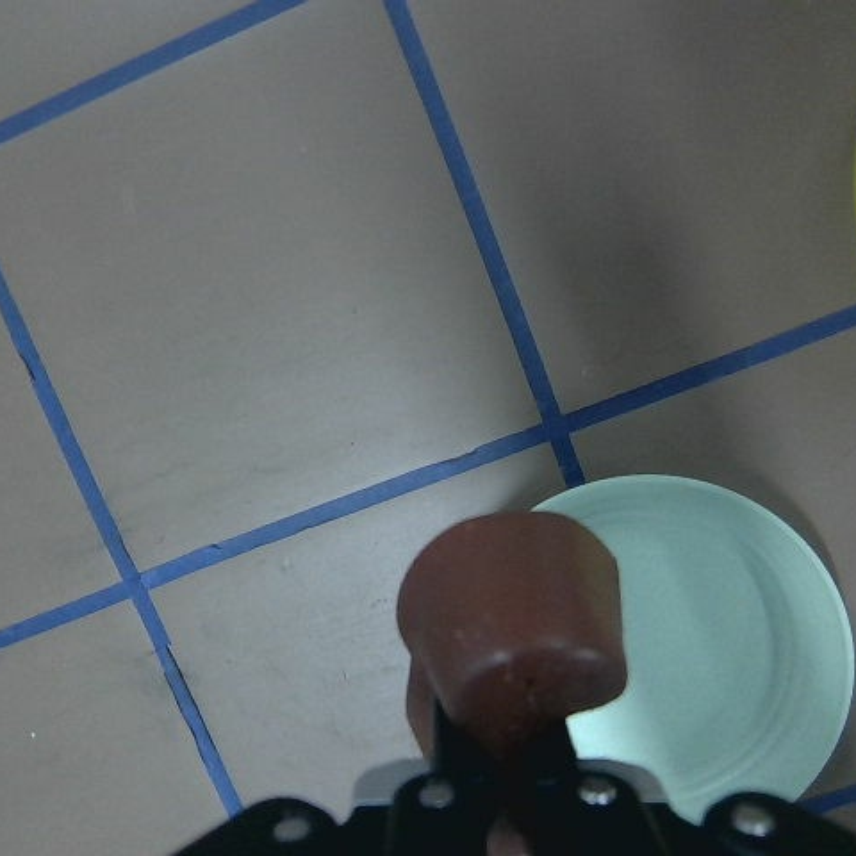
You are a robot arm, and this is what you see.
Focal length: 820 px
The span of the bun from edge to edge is 4 cm.
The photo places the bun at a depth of 14 cm.
